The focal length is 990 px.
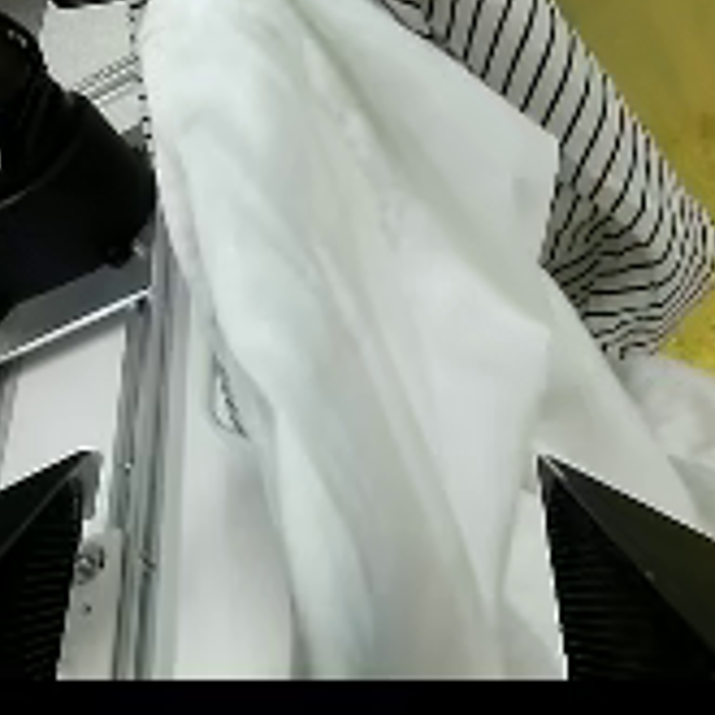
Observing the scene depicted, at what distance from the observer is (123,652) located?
43.6 centimetres

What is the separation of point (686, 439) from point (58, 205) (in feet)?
1.266

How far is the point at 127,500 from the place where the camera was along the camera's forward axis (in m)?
0.497

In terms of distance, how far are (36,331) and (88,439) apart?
0.093m

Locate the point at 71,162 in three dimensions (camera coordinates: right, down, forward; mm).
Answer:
(-169, -116, 583)

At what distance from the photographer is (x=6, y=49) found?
59.1 cm

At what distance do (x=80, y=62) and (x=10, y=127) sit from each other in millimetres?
336

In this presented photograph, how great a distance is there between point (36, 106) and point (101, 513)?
24.9 centimetres

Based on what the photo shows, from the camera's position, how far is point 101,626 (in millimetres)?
450

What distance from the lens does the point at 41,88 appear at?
1.949 feet

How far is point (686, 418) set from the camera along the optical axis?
366mm

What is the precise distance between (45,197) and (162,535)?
0.224 m

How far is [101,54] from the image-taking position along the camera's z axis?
2.791ft

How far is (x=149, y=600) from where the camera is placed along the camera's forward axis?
0.451 m

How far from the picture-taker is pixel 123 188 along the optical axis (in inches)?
24.13

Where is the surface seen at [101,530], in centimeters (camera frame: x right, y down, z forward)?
(-12.8, 8.7, 49.1)

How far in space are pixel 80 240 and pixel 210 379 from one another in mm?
142

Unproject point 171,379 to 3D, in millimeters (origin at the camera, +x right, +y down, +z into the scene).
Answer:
(-102, 12, 541)
